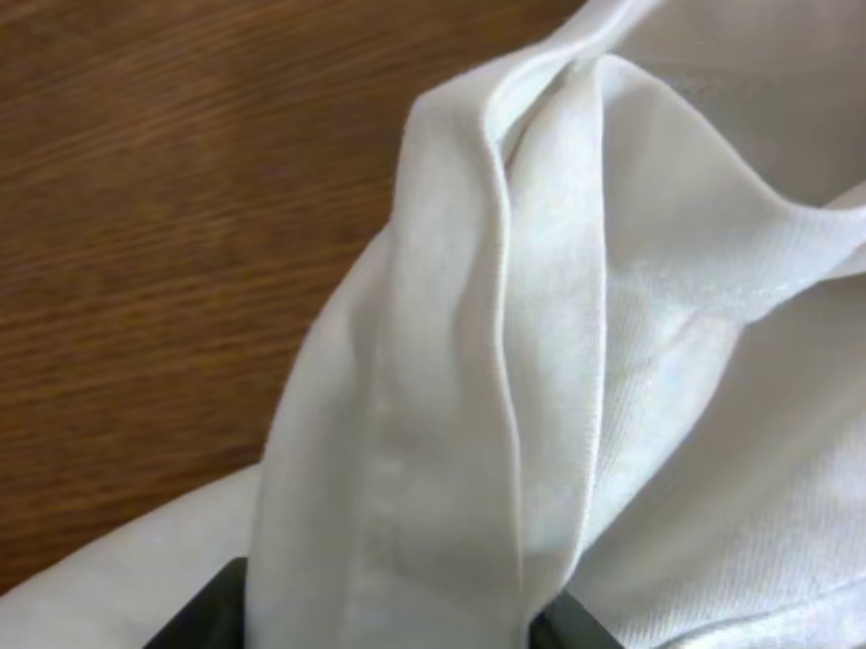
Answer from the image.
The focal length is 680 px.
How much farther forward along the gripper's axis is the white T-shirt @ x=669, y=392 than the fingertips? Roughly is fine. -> Approx. 13 millimeters
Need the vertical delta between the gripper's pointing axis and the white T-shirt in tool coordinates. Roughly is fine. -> 25 millimeters up
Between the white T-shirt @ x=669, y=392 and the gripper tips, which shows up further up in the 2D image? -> The white T-shirt @ x=669, y=392
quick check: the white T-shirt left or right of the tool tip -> Right
